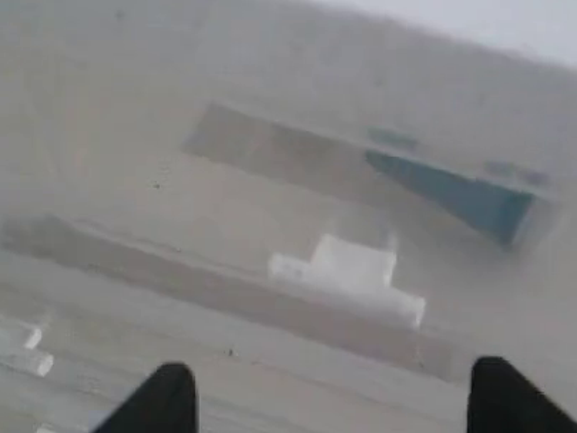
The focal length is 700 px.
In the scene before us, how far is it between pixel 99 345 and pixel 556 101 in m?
0.15

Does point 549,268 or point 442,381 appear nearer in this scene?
point 549,268

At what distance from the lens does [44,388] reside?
0.751 feet

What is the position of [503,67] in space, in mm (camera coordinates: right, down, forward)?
(27, -19, 87)

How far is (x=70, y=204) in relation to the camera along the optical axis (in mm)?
159

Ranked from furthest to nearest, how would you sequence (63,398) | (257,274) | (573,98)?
(63,398) > (257,274) > (573,98)

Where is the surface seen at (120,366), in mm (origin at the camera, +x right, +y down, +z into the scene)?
(-48, 43, 207)

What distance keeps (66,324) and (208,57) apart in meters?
0.12

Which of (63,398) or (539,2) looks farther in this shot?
(63,398)

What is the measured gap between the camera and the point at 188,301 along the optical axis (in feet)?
0.55

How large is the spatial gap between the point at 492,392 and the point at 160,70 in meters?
0.07

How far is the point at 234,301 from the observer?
0.543 feet

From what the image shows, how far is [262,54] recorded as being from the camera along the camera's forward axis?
0.10m

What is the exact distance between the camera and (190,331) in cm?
16.8

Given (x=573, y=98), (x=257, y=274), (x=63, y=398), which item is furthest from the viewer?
(x=63, y=398)

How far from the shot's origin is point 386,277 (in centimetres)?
14.6

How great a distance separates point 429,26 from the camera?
8.7cm

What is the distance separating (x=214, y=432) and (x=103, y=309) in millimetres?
66

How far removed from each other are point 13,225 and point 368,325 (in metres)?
0.09

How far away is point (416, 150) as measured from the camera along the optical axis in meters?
0.10

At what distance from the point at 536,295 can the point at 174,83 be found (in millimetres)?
80

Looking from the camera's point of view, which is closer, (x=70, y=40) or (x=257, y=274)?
(x=70, y=40)

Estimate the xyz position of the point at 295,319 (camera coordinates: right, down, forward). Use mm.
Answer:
(2, 24, 162)
